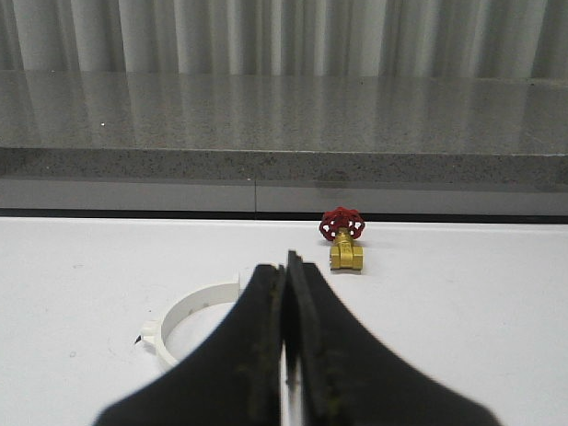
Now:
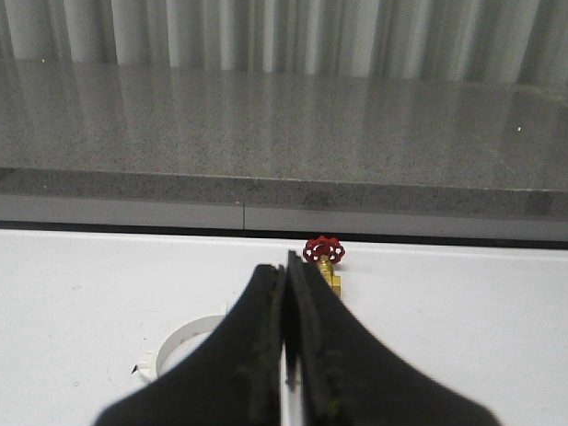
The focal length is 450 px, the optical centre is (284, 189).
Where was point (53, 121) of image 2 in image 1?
[59, 113]
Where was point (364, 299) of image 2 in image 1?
[388, 271]
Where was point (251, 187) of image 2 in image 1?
[263, 161]
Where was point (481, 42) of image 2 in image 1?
[493, 37]
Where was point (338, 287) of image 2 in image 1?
[360, 258]
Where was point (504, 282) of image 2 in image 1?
[540, 254]
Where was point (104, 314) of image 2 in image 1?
[107, 288]
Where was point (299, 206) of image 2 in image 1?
[314, 182]
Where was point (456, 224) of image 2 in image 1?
[482, 197]
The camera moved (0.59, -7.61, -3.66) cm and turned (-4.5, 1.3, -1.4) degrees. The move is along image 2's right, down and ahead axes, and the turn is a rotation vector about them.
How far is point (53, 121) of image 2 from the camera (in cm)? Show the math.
In image 1: (59, 113)
Lens distortion: small
With the camera's turn undone = (59, 113) rotated by (4.5, -1.3, 1.4) degrees = (44, 69)
Shift in y = 69 − 121 = -52 px
Pixels from centre = 69 − 189 = -120 px
Depth = (focal length × move down − pixels from centre × move ahead) ÷ shift = (450 × (-7.61) − (-120) × (-3.66)) ÷ (-52) = (-3424.5 − 439.2) ÷ (-52) = -3863.7 ÷ (-52) = 74.3 cm
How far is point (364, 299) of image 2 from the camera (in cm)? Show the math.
In image 1: (388, 271)
Lens distortion: small
With the camera's turn undone = (388, 271) rotated by (4.5, -1.3, 1.4) degrees = (375, 237)
Shift in y = 237 − 299 = -62 px
Pixels from centre = 237 − 189 = 48 px
Depth = (focal length × move down − pixels from centre × move ahead) ÷ shift = (450 × (-7.61) − 48 × (-3.66)) ÷ (-62) = (-3424.5 − (-175.68)) ÷ (-62) = -3248.82 ÷ (-62) = 52.4 cm
